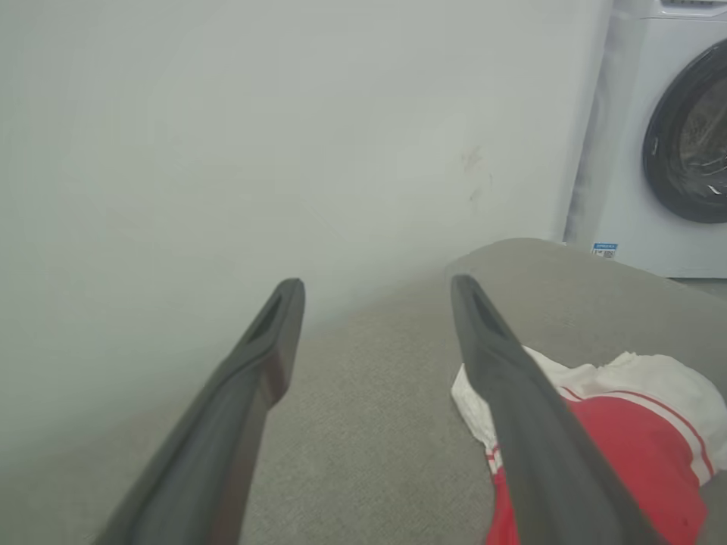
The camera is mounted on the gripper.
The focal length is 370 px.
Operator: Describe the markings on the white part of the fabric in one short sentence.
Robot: The white part has thin red stripes running along it.
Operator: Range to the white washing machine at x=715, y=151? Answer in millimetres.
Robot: Around 955 mm
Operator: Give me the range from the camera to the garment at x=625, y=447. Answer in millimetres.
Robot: Around 226 mm
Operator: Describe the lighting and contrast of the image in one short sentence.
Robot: The image looks hazy and low in contrast, with soft, dull lighting.
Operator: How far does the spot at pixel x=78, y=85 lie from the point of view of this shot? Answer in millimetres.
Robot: Around 368 mm
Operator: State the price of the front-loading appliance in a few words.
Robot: Can't tell from the photo.
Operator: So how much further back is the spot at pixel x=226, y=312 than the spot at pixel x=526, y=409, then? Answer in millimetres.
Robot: Around 490 mm
